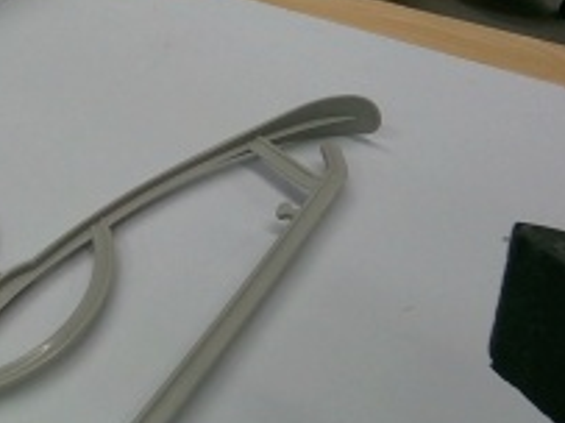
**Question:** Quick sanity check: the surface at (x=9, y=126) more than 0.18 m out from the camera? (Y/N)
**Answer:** Y

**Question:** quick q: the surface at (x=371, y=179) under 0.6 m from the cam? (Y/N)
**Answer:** Y

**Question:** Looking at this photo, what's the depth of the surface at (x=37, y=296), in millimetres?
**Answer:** approximately 265 mm

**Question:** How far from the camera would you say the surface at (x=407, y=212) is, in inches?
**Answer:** approximately 12.9 in

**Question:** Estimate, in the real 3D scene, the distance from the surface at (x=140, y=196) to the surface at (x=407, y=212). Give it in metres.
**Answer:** approximately 0.138 m

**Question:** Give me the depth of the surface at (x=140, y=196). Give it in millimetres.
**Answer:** approximately 311 mm

